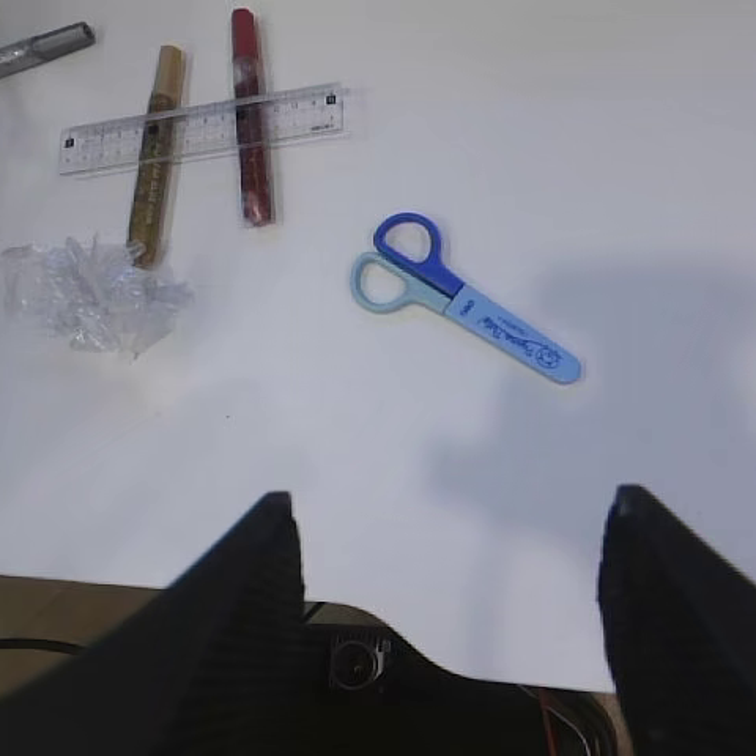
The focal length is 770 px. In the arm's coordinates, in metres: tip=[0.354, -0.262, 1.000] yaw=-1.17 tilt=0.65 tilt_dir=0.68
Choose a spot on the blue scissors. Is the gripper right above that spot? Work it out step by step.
Blue scissors: at (466, 300)
Going straight down, the gripper lands at: (541, 502)
Error right in the image ~ -0.032 m
Error up in the image ~ 0.093 m
Image right, in the arm's axes = (cos(yaw), sin(yaw)) = (cos(-1.17), sin(-1.17)) = (0.390, -0.921)
Image up, in the arm's axes = (-sin(yaw), cos(yaw)) = (0.921, 0.390)
Move = error right * image right + error up * image up = -0.032 * (0.390, -0.921) + 0.093 * (0.921, 0.390) = (0.073, 0.066) m
New position = tip + move = (0.354, -0.262) + (0.073, 0.066) = (0.427, -0.196) m
Length of the move = sqrt(0.073**2 + 0.066**2) = 0.098 m
Lined up (within 0.02 m)? 0.098 >= 0.02, so no
